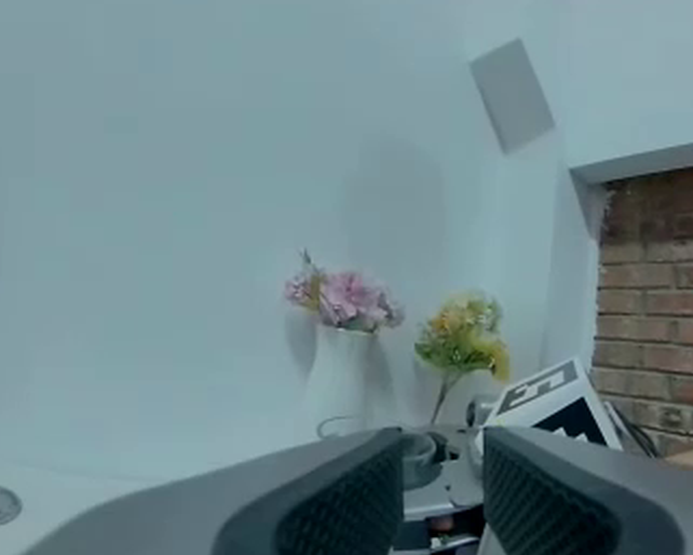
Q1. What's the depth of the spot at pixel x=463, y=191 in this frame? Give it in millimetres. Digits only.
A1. 606

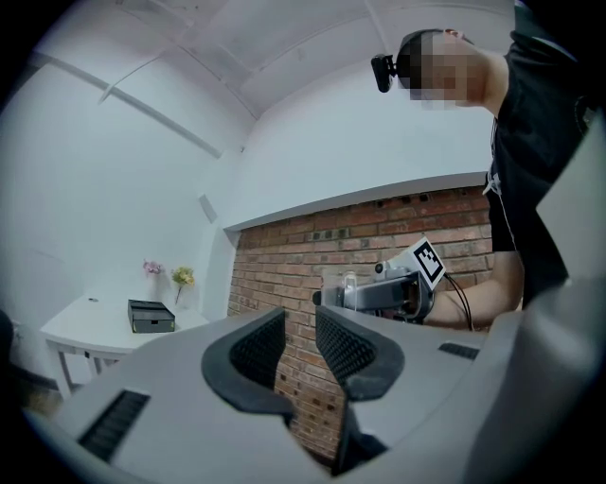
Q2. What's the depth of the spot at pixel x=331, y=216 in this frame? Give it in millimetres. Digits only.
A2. 699

